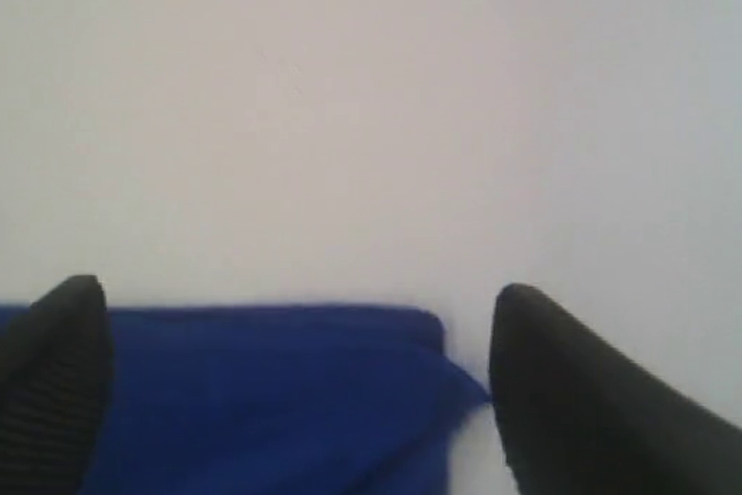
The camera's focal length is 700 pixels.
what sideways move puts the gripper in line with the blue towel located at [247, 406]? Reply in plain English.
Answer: Best guess: 2.0 centimetres to the left.
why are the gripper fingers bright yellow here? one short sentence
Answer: They aren't yellow, the gripper fingers are dark grey or black.
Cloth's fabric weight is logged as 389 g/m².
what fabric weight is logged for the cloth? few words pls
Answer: 389 g/m²
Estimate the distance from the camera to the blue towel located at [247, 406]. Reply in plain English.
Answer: Roughly 29.1 centimetres.
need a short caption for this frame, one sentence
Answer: A wrist camera view of blue fabric on a pale surface, with two dark gripper fingers at the lower edges.
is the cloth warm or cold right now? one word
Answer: Unknown
